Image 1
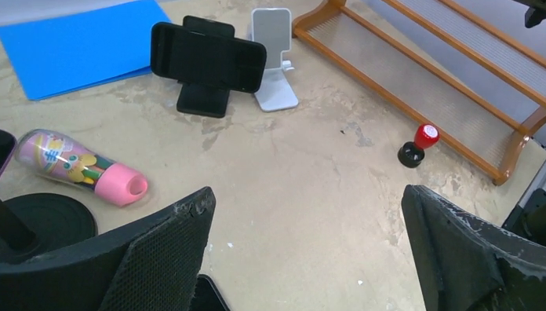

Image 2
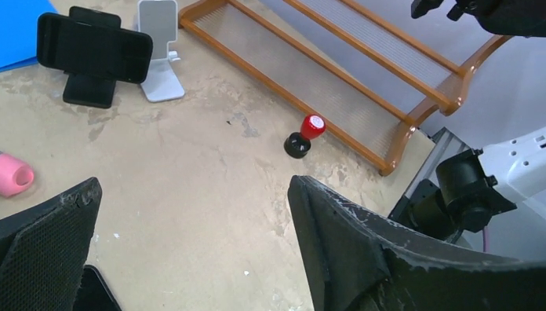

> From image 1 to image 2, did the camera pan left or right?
right
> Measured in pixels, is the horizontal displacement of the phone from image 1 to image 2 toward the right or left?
left
